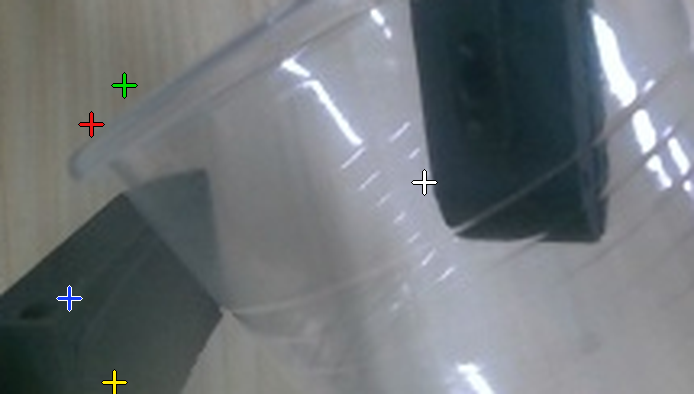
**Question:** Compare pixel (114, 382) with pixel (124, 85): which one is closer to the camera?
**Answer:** Pixel (114, 382)

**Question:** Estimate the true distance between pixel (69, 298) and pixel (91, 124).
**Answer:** 13.3cm

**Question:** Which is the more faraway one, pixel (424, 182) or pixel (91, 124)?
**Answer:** Pixel (91, 124)

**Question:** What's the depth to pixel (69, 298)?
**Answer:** 7.2cm

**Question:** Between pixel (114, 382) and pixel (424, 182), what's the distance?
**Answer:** 4.0cm

